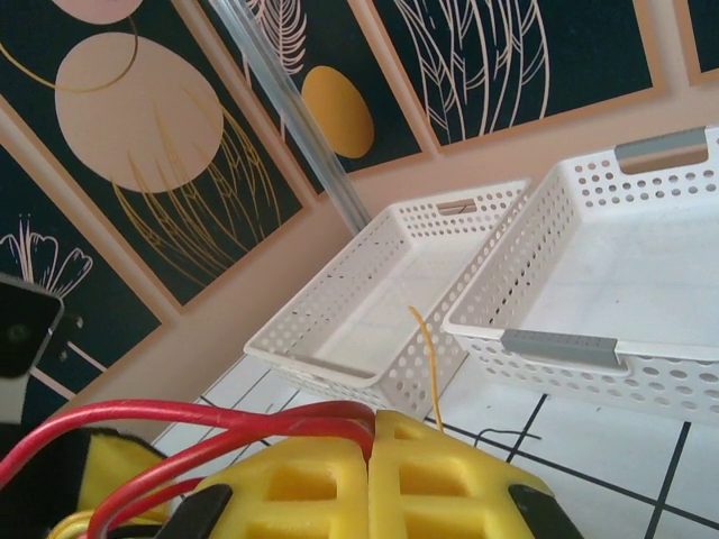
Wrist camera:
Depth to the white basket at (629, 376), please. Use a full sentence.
From the lens, the white basket at (629, 376) is about 290 millimetres away.

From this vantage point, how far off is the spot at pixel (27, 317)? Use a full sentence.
The estimated depth of the spot at pixel (27, 317) from the camera is 198 millimetres.

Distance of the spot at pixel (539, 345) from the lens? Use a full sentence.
The distance between the lens and the spot at pixel (539, 345) is 308 millimetres.

